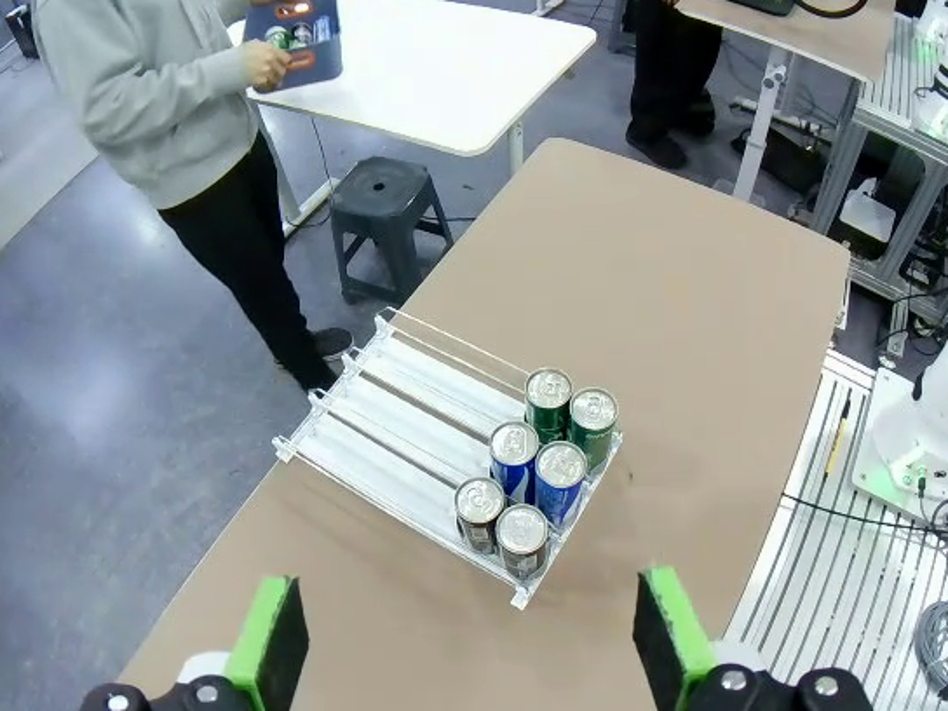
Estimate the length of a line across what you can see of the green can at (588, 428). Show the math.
True size: about 4.6 cm
Opposite edges: (571, 427), (614, 430)
Size in the image = sqrt((614 - 571)^2 + (430 - 427)^2) = 43 px
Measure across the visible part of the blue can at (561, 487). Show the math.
True size: about 4.6 cm
Opposite edges: (535, 487), (581, 487)
Size in the image = 581 - 535 = 46 px
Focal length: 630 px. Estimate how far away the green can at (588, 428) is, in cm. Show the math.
Depth = focal length * true size / size in the image = 630 * 4.6 / 43 = 67.4 cm
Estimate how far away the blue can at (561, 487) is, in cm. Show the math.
Depth = focal length * true size / size in the image = 630 * 4.6 / 46 = 63.0 cm
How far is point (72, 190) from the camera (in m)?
2.70
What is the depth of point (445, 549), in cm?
72.9
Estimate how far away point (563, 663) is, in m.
0.65
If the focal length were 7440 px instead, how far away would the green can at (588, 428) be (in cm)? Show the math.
Depth = focal length * true size / size in the image = 7440 * 4.6 / 43 = 795.9 cm
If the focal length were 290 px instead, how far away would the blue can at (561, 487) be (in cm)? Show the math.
Depth = focal length * true size / size in the image = 290 * 4.6 / 46 = 29.0 cm
